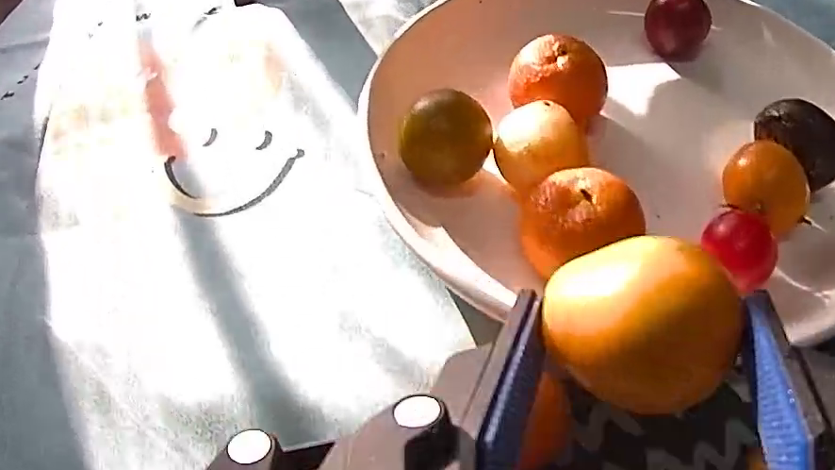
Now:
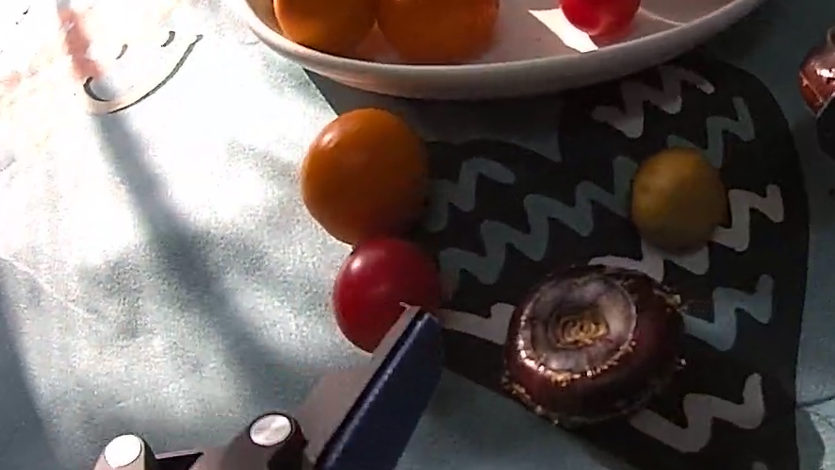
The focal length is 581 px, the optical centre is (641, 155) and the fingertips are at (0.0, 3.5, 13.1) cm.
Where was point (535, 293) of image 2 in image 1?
out of view
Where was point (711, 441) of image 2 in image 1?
out of view
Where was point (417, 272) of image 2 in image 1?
out of view
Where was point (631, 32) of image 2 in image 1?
[762, 295]
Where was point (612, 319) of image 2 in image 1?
out of view
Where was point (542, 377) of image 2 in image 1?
out of view
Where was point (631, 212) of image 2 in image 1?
out of view
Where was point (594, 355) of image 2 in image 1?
out of view
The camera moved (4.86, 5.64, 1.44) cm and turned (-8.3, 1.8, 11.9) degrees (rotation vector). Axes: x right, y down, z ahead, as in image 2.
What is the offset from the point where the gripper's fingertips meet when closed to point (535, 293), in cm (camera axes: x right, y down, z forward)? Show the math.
In image 1: out of view, so can't triangulate
Estimated depth ≈ 13.8 cm
Right of the camera = (x - centre x) · depth / focal length = (535 - 641) · 13.8 / 581 = -2.5 cm
Down from the camera = (y - centre y) · depth / focal length = (293 - 155) · 13.8 / 581 = 3.3 cm
From the fingertips = (right, down, depth) - fingertips = (-2.5, 3.3, 13.8) - (0.0, 3.5, 13.1) = (-2.5, -0.2, 0.7) cm
Would the fingertips close on that exact spot? maybe
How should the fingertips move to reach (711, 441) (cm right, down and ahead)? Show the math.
In image 1: out of view, so can't triangulate
Estimated depth ≈ 12.9 cm
Right of the camera ≈ 1.7 cm
Down from the camera ≈ 7.0 cm
From the fingertips = (right, down, depth) - fingertips = (1.7, 7.0, 12.9) - (0.0, 3.5, 13.1) = (1.7, 3.5, -0.2) cm
Would the fingertips close on that exact spot? no
